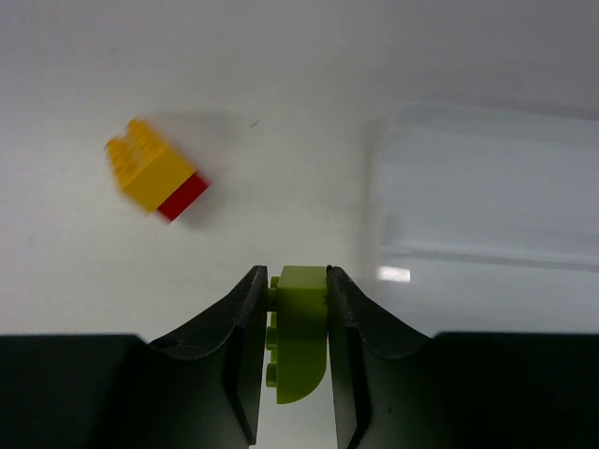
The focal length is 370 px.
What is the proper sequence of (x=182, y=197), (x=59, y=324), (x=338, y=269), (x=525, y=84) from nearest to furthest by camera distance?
(x=338, y=269) → (x=182, y=197) → (x=59, y=324) → (x=525, y=84)

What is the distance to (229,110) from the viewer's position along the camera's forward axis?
0.230m

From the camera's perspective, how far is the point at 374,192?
0.231 metres

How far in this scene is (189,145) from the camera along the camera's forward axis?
0.227 m

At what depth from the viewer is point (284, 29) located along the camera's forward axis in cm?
23.3

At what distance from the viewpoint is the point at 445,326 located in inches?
8.98

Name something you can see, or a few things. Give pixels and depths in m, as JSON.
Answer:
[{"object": "white tray", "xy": [468, 187], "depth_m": 0.233}, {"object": "lime green curved brick", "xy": [301, 327], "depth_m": 0.131}]

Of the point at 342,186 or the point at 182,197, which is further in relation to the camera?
the point at 342,186

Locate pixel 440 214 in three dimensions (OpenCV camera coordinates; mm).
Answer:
(90, -5, 231)

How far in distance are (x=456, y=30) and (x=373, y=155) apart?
0.101 m

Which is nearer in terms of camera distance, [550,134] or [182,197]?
[182,197]

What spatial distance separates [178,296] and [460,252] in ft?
0.578

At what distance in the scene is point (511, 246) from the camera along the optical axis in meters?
0.231

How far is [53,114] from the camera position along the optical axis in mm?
224

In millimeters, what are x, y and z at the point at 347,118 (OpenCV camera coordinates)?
(33, -66, 233)

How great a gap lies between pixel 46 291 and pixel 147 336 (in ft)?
0.218

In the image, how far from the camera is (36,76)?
22.4cm

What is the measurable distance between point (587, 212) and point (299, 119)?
0.195m
